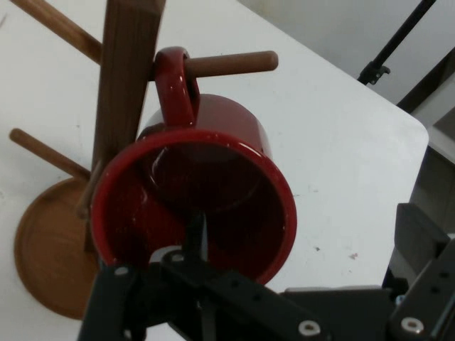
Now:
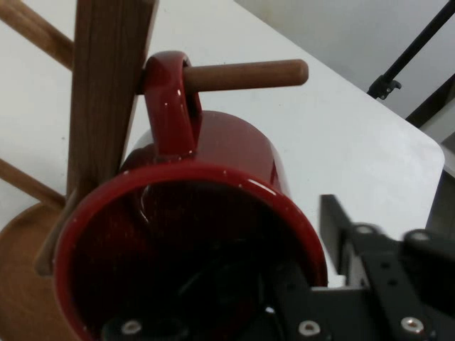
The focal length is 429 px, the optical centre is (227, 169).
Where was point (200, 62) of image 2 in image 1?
[199, 53]
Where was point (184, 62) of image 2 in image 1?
[184, 55]
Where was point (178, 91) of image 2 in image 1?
[180, 78]
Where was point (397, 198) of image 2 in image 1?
[383, 175]
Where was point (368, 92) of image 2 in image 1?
[359, 78]
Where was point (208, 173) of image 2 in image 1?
[204, 137]
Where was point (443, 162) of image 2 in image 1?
[427, 142]
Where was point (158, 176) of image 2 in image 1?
[168, 140]
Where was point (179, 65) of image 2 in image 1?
[180, 57]
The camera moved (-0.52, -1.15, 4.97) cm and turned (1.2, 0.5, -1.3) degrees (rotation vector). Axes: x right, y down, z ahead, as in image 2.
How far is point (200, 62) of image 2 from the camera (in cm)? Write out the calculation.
In image 1: (199, 53)
Lens distortion: small
With the camera's turn undone = (199, 53) rotated by (-1.2, -0.5, 1.3) degrees = (198, 62)
Parallax in x = 198 - 200 = -2 px, too small to triangulate
Depth ≈ 56.1 cm
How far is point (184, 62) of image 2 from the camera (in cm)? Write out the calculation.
In image 1: (184, 55)
Lens distortion: small
With the camera's turn undone = (184, 55) rotated by (-1.2, -0.5, 1.3) degrees = (183, 63)
Parallax in x = 183 - 184 = -1 px, too small to triangulate
Depth ≈ 15.9 cm
